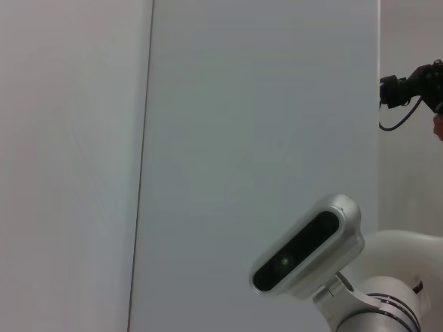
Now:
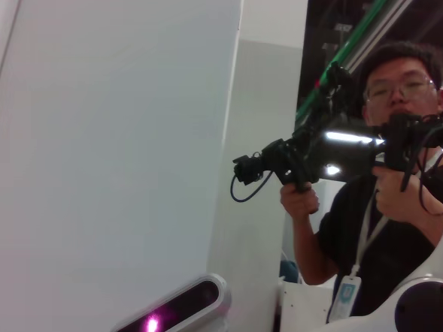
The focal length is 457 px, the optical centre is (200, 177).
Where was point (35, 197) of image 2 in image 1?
[201, 162]
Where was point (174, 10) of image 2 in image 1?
out of view
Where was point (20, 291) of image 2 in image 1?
[201, 247]
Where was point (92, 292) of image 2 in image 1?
[266, 244]
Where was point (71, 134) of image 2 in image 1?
[223, 97]
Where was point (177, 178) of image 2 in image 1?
[336, 122]
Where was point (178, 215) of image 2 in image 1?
[342, 161]
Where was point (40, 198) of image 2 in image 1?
[205, 162]
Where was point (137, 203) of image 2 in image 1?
[296, 154]
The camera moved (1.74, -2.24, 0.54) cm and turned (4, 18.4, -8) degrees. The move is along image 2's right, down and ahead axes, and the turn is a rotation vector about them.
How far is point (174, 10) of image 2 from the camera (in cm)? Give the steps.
Same point in image 1: out of view, so can't triangulate
Depth by eye ≈ 82.0 cm
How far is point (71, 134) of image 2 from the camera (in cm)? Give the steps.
Same point in image 1: (223, 97)
Lens distortion: small
Without the rotation = (223, 97) rotated by (-4, -18.4, 8) degrees = (83, 121)
Parallax in y = 121 - 134 = -13 px
Pixels from centre = 121 - 177 = -56 px
Depth = (focal length * move down - pixels from centre * move ahead) / parallax = (457 * (-2.24) - (-56) * 0.54) / (-13) = (-1023.68 - (-30.24)) / (-13) = -993.44 / (-13) = 76.4 cm
